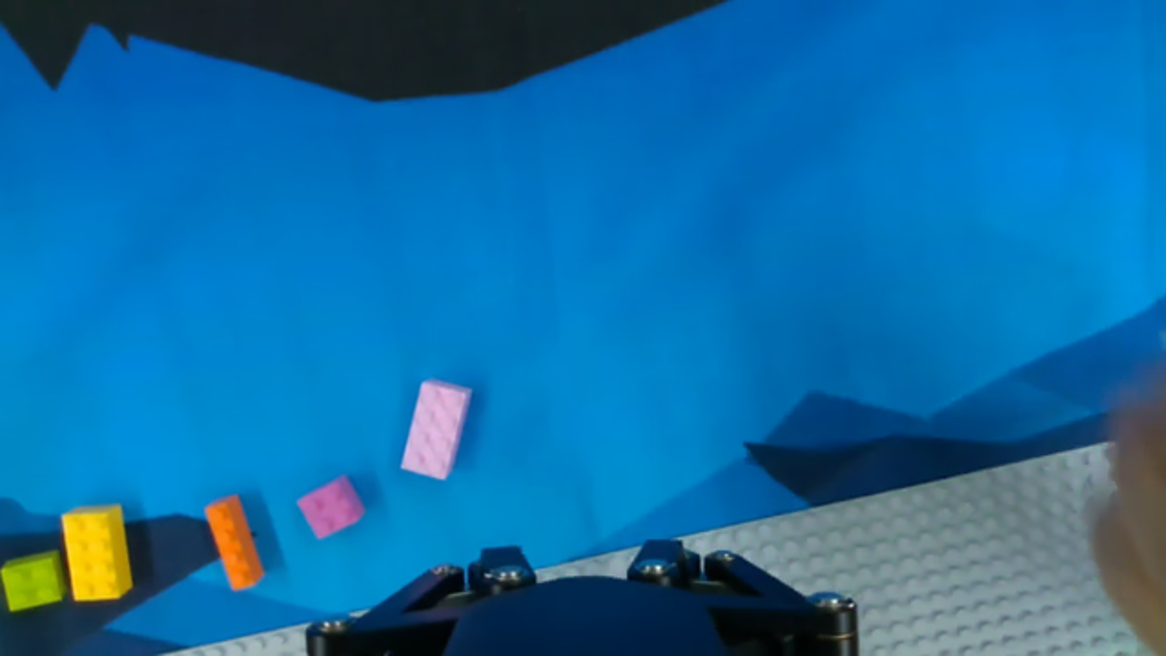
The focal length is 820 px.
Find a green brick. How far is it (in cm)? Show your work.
Pixel: (33, 573)
Opposite edges: (28, 555), (39, 605)
Apparent size = √((39 - 28)² + (605 - 555)²) = 51 px
Physical size ≈ 1.8 cm
Depth = focal length · physical size / apparent size = 820 · 1.8 / 51 = 28.9 cm
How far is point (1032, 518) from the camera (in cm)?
30.0
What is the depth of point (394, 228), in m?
0.290
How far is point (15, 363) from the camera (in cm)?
29.7
